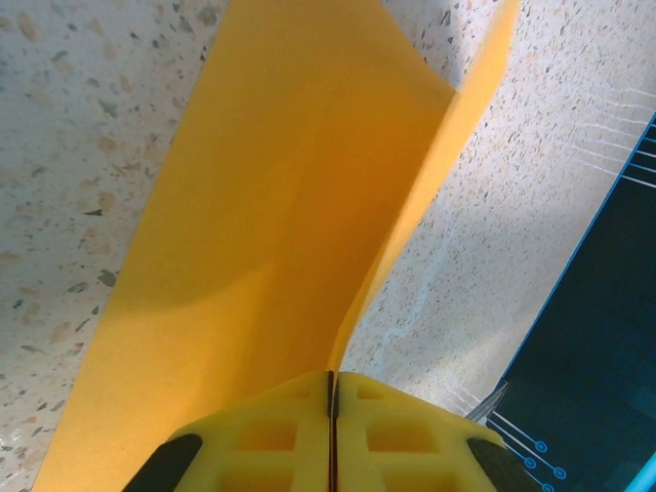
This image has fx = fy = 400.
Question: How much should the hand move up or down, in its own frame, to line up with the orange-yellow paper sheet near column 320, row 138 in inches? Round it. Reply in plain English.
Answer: A correction of 2 in up.

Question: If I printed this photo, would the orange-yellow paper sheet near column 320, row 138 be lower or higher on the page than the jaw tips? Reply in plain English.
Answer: In the photo, the orange-yellow paper sheet near column 320, row 138 appears higher than the jaw tips.

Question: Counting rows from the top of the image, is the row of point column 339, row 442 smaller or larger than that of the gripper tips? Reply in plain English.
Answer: The row number is larger for point column 339, row 442.

